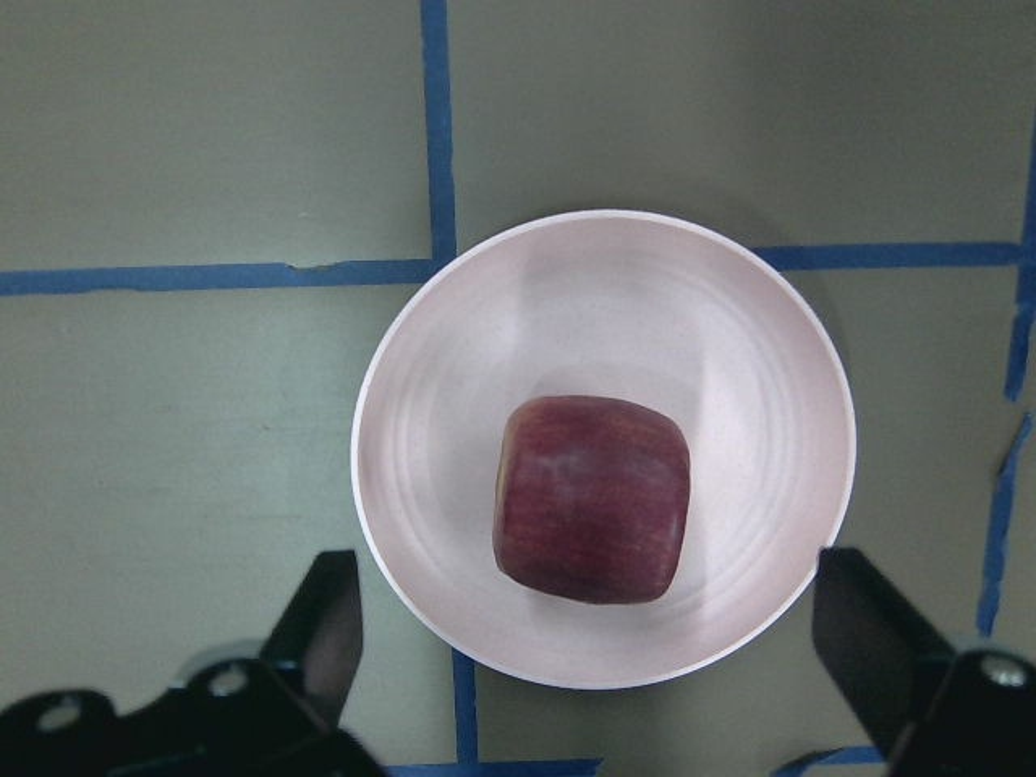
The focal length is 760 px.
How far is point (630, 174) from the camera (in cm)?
29.4
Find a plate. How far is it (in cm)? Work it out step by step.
Position in the image: (635, 306)
Opposite edges: (352, 450), (853, 450)
Apparent size = 853 − 352 = 501 px
Actual size ≈ 19.3 cm
Distance from the camera = focal length × actual size ÷ apparent size = 760 × 19.3 ÷ 501 = 29.3 cm
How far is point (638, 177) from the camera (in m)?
0.295
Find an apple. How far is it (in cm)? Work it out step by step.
Position in the image: (594, 468)
Opposite edges: (582, 600), (601, 397)
Apparent size = √((601 − 582)² + (600 − 397)²) = 204 px
Actual size ≈ 7.0 cm
Distance from the camera = focal length × actual size ÷ apparent size = 760 × 7.0 ÷ 204 = 26.1 cm
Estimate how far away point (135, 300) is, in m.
0.303
